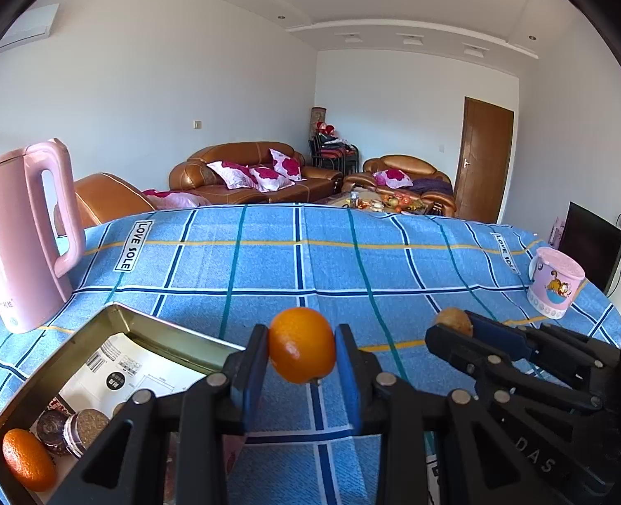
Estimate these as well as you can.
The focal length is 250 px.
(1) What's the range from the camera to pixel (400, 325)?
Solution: The depth is 0.24 m.
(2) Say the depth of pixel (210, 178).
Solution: The camera is 2.10 m from pixel (210, 178).
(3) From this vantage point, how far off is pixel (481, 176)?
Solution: 3.27 m, roughly.
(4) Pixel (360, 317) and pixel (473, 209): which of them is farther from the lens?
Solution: It's pixel (473, 209).
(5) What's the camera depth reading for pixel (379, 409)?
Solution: Pixel (379, 409) sits about 0.07 m away.
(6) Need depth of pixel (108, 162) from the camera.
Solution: Its depth is about 1.52 m.
